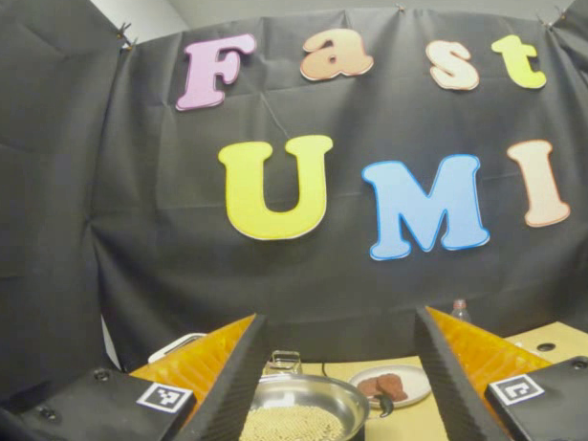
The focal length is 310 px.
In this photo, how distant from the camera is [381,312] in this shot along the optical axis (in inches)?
33.99

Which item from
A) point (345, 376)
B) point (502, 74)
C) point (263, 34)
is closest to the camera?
point (345, 376)

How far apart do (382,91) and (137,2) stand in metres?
2.38

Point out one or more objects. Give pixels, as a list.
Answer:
- steel pot (304, 419)

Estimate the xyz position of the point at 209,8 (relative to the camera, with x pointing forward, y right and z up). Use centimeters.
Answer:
(230.7, -95.4, 237.0)

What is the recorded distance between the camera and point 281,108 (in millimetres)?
982

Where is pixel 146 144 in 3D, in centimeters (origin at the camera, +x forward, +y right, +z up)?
(102.6, -56.3, 30.0)

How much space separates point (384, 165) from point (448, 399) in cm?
90.8

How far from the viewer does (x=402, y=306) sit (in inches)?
33.58

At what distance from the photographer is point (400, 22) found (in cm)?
96.5

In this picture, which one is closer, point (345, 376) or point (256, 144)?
point (345, 376)

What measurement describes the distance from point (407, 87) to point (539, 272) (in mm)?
867

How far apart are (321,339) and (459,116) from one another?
96.4 centimetres

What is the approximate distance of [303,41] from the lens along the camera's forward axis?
101.7cm

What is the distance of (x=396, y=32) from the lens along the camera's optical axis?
96.2 cm

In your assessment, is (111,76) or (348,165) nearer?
(348,165)

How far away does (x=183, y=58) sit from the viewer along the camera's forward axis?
1.07 metres

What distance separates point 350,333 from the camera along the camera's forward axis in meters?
0.87
